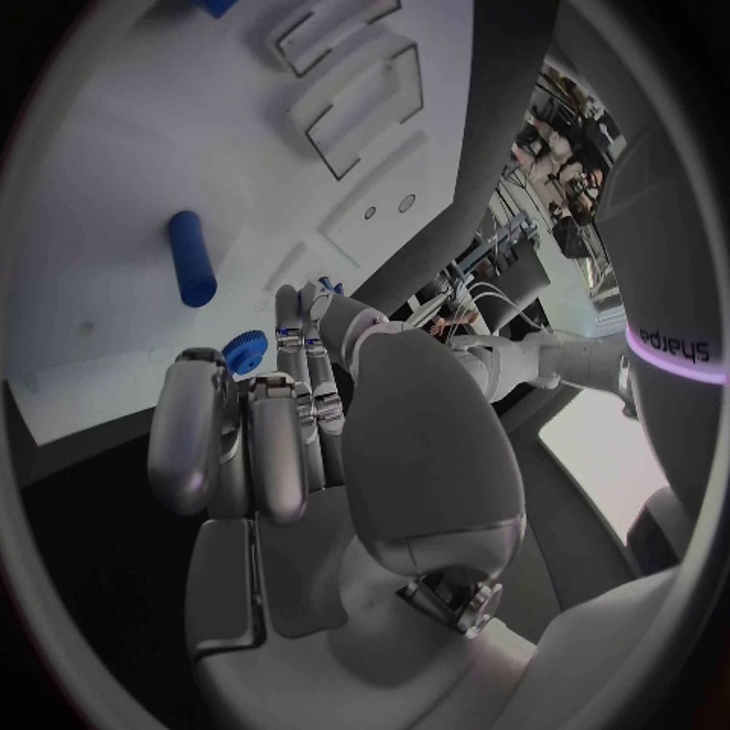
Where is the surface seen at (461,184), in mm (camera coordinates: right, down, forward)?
(154, -217, 242)

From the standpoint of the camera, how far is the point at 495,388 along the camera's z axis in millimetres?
331

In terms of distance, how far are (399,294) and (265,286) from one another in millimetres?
440

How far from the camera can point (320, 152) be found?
0.273 ft

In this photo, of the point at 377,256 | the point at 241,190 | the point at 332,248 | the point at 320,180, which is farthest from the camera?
the point at 377,256

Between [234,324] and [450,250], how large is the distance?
55.0cm

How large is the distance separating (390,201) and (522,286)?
5.048ft

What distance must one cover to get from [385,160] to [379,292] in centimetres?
30.9

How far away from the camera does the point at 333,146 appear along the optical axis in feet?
0.283

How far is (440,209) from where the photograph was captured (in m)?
0.264

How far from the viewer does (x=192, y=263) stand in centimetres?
6.2

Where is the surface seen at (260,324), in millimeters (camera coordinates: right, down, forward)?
(-116, -37, 222)

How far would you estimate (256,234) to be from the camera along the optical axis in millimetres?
123

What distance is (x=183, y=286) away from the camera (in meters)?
0.061

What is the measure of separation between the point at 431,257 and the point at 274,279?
41.3cm

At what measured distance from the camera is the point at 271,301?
20.1cm

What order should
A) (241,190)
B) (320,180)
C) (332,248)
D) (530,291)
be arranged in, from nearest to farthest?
(241,190) < (320,180) < (332,248) < (530,291)

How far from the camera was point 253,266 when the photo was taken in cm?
14.5

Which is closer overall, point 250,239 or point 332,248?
point 250,239

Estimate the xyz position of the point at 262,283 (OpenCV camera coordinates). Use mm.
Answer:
(-89, -59, 169)

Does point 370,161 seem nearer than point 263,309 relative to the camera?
Yes

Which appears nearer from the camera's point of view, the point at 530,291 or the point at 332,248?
the point at 332,248

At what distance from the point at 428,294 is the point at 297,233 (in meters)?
1.656
